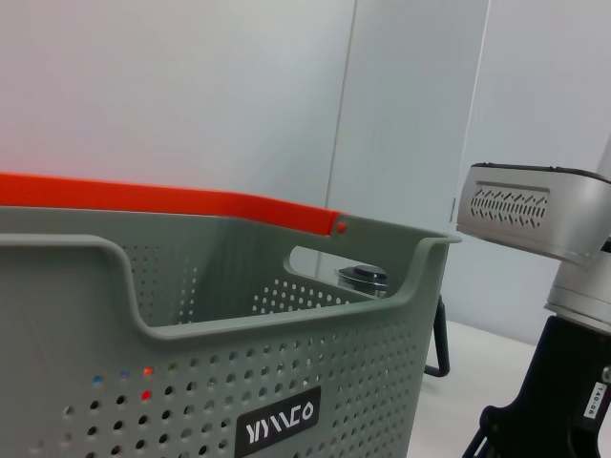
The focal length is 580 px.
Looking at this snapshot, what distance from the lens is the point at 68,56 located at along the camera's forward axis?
0.437 m

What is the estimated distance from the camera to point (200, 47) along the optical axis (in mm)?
522

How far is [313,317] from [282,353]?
0.023m

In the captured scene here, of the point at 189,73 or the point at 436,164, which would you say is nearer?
the point at 189,73

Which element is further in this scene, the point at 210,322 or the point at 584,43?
the point at 584,43

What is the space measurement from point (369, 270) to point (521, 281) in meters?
0.386

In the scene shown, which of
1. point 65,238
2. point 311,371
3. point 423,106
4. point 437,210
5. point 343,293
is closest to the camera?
point 65,238

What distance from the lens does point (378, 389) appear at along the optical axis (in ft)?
1.158

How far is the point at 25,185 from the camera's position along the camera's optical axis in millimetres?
425

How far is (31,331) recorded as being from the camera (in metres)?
0.192

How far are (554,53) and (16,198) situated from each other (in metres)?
0.783

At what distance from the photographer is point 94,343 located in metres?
0.208

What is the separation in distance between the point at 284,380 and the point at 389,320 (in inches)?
3.55

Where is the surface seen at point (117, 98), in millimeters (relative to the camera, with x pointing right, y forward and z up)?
(-147, 474, 109)

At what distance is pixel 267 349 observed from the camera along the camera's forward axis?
27.0cm

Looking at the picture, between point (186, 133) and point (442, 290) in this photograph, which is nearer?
point (186, 133)

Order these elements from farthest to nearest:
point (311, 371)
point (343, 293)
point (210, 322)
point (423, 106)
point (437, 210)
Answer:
1. point (437, 210)
2. point (423, 106)
3. point (343, 293)
4. point (311, 371)
5. point (210, 322)

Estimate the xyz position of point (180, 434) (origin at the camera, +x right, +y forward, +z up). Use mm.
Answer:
(-49, 243, -84)

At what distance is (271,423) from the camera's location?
0.918 feet

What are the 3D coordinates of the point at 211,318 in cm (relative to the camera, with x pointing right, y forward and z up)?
(-8.3, 54.8, -8.1)

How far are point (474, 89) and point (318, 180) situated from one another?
16.45 inches

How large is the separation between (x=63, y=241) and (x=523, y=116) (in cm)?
86.0

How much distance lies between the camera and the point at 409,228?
0.439m
